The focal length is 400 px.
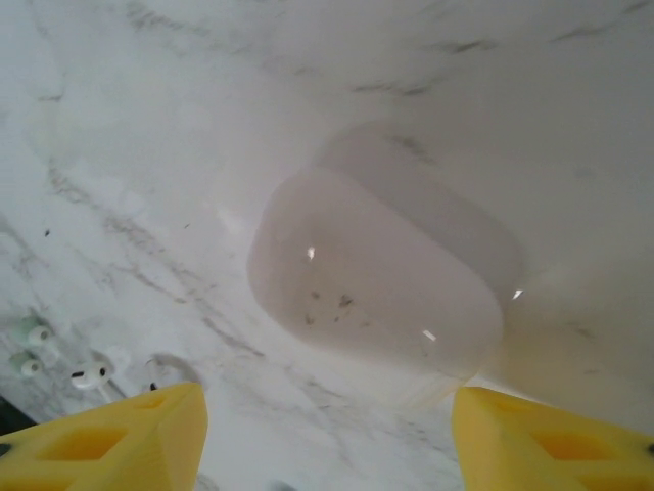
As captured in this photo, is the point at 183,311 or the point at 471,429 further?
the point at 183,311

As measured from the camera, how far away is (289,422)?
15.4 centimetres

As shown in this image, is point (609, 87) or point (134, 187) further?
point (134, 187)

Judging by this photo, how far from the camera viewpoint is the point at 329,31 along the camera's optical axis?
8.5cm

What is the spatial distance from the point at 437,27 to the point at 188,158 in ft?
0.268

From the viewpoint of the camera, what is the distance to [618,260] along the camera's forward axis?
2.92 inches

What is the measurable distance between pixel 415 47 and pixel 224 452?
0.632 feet

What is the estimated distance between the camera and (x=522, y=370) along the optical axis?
9.3cm

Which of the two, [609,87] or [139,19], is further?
[139,19]

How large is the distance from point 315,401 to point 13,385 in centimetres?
37.6

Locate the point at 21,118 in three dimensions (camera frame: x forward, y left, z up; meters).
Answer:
(0.169, 0.129, 0.055)

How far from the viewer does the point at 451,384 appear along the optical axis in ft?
0.333

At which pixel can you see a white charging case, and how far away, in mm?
(378, 276), 99 mm

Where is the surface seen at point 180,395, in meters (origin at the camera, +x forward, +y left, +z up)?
(0.082, 0.030, -0.030)

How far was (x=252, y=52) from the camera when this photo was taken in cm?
9.7

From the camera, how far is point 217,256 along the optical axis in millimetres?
136

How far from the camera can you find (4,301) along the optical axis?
28.5cm

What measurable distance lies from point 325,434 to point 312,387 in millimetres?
21
